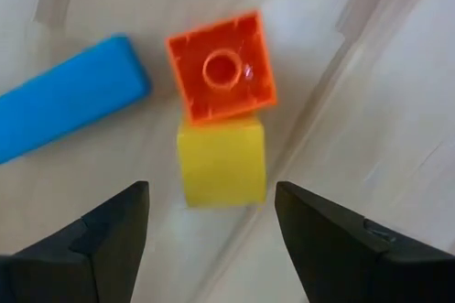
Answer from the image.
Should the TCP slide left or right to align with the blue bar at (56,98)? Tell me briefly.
It's left for the blue bar at (56,98).

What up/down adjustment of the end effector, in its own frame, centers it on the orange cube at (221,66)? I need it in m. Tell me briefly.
Go 0.045 meters up.

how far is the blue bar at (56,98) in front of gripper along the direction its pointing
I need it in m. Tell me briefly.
0.016 meters along the approach axis.

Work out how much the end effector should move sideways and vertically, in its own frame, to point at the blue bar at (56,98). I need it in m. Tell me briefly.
Move the gripper 0.061 meters left and 0.032 meters up.

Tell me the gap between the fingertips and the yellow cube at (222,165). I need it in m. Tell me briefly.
It's 0.012 meters.

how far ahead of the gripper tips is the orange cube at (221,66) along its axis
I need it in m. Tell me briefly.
Something like 0.008 meters.

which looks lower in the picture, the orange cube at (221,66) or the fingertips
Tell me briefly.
In the picture, the fingertips appear lower than the orange cube at (221,66).

